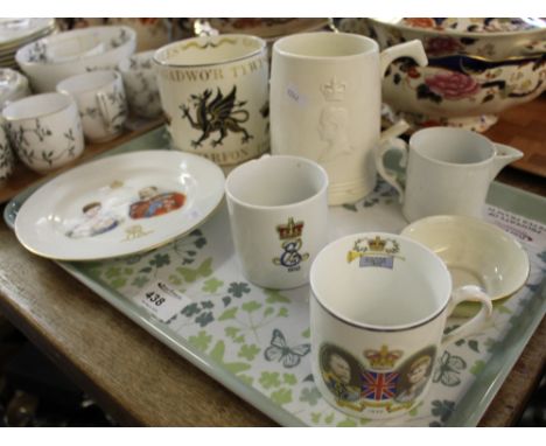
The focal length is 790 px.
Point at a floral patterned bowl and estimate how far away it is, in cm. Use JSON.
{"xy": [75, 54], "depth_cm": 76.5}
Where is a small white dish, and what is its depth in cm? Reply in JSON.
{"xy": [120, 206], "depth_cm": 60.7}
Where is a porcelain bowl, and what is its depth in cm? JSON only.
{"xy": [474, 252], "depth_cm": 53.9}
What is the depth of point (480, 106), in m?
0.621
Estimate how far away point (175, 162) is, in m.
0.637
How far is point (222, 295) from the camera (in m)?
0.531
